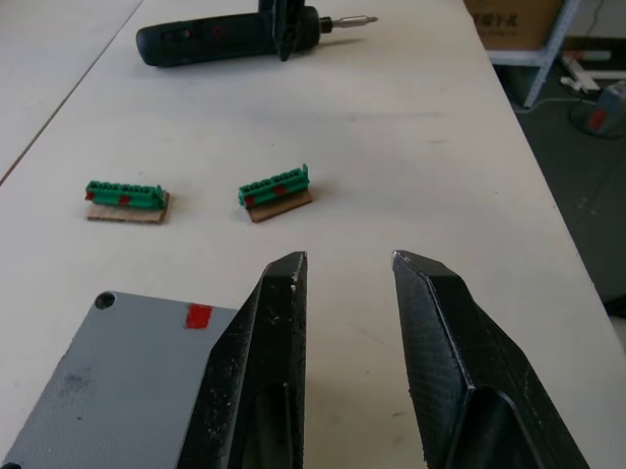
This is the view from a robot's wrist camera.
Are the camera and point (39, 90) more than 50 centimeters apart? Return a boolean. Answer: False
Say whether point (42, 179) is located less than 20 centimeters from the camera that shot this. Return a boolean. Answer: False
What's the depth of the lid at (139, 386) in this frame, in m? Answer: 0.138 meters.
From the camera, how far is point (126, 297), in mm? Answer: 159 millimeters.
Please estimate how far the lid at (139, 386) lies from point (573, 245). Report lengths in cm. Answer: 26.3 centimeters.
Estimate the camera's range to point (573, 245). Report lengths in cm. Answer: 25.8 centimeters.
